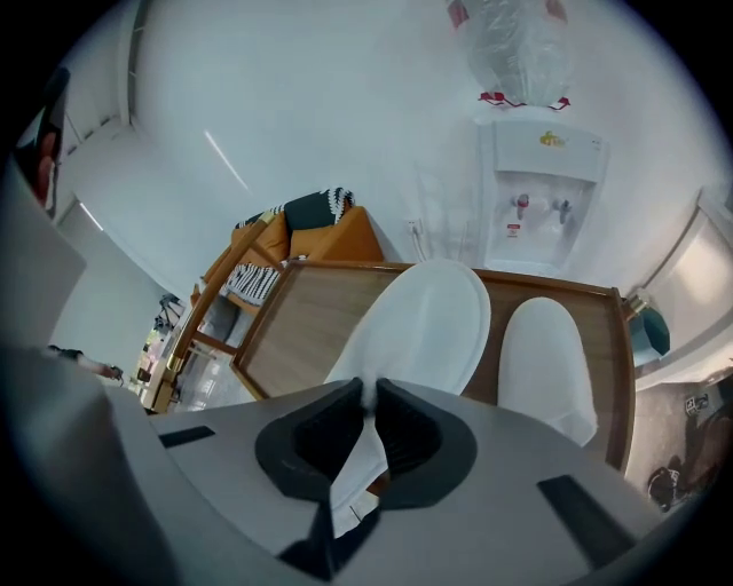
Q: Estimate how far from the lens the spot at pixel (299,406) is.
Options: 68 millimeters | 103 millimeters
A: 68 millimeters
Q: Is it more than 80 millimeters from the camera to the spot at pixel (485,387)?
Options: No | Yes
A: Yes
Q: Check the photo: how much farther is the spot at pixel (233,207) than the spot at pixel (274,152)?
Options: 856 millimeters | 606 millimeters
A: 606 millimeters
